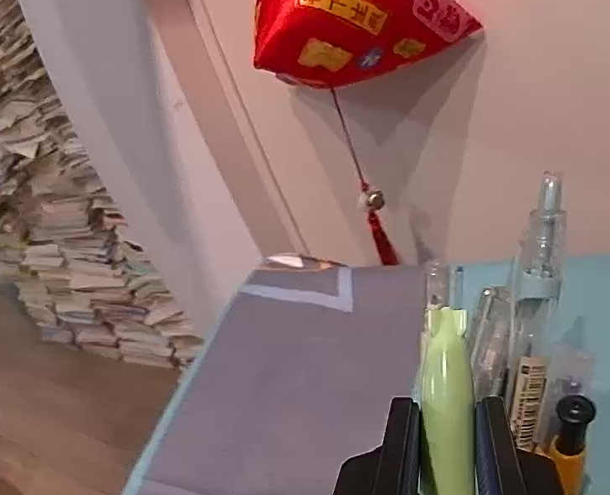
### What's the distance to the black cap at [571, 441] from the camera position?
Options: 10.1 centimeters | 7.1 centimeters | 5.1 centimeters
10.1 centimeters

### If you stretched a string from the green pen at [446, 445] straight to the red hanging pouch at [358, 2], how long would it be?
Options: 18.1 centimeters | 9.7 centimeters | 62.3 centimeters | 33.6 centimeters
33.6 centimeters

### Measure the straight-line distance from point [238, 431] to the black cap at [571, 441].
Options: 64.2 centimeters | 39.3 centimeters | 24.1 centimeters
24.1 centimeters

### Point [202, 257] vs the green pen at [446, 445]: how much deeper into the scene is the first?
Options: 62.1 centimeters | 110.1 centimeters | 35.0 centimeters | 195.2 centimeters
62.1 centimeters

